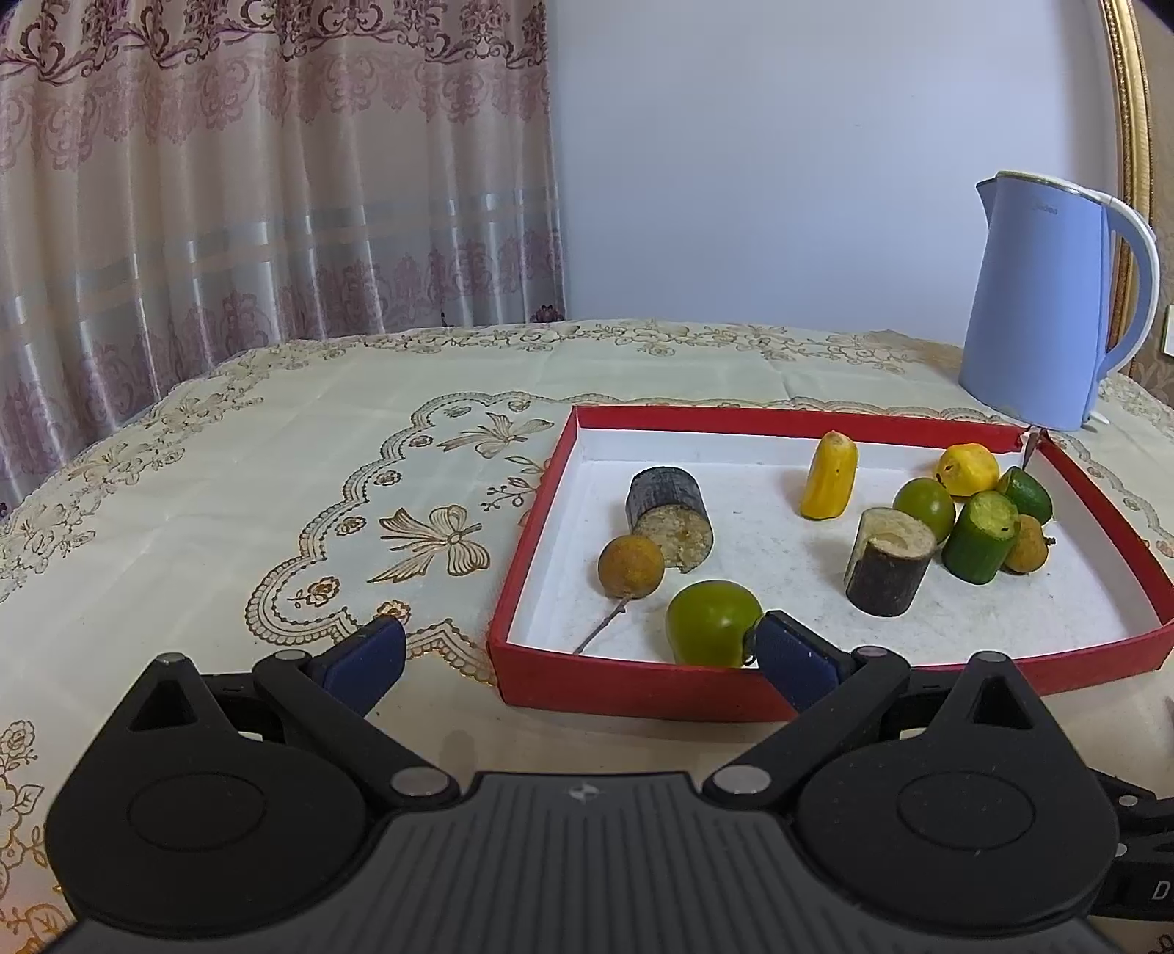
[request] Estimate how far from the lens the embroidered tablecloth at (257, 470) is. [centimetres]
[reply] Estimated at 33.9 cm.
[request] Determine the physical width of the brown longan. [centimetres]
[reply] Probably around 2.6 cm.
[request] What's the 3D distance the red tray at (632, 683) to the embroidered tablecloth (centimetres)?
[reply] That's roughly 31.1 cm.
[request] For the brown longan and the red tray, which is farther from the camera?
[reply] The brown longan sits farther back.
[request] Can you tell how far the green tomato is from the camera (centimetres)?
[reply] Looks like 17.1 cm.
